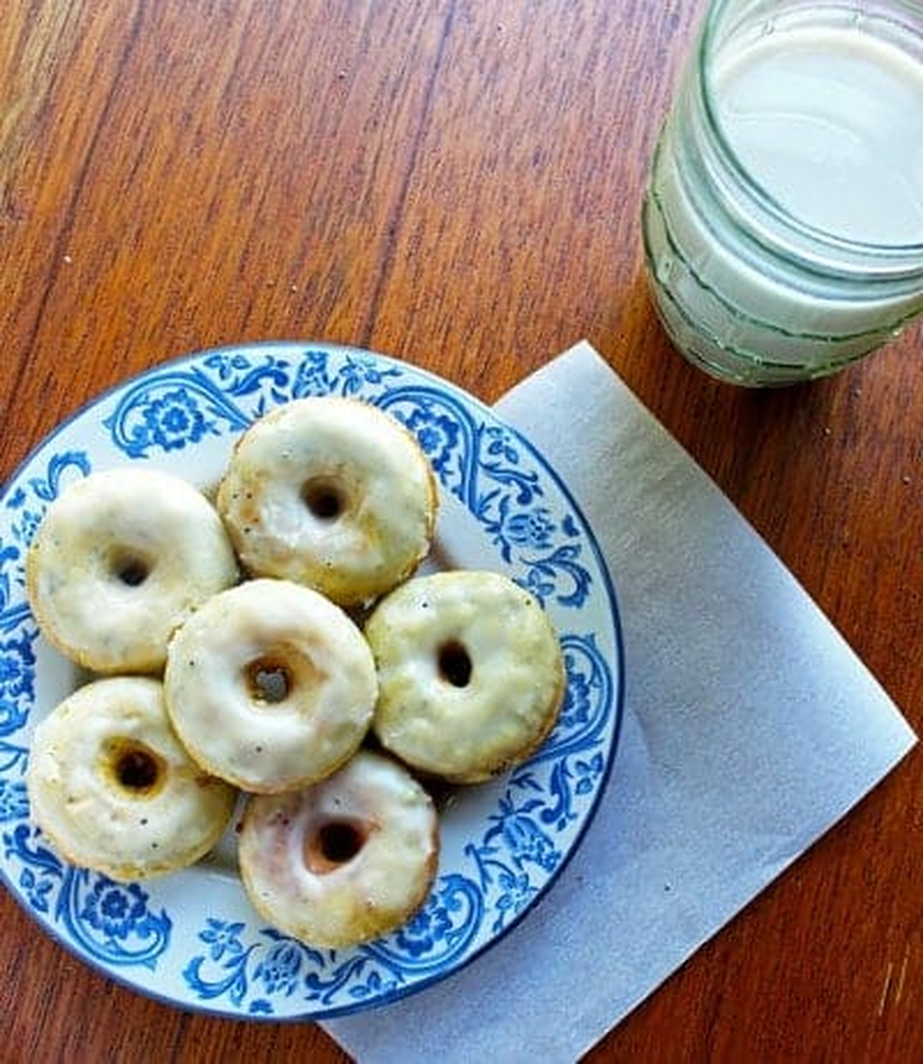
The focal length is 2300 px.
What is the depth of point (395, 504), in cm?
67.0
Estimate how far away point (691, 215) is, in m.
0.66
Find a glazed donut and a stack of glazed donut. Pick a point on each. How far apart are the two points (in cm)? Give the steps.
Glazed donut: at (331, 499), depth ≈ 68.4 cm
Stack of glazed donut: at (278, 670), depth ≈ 67.5 cm
Offset in the image plane ≈ 5.2 cm
Depth offset = 68.4 - 67.5 = 0.9 cm
Total distance = sqrt(offset in the image plane^2 + depth offset^2) = sqrt(5.2^2 + 0.9^2) = 5.3 cm
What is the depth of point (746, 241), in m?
0.64
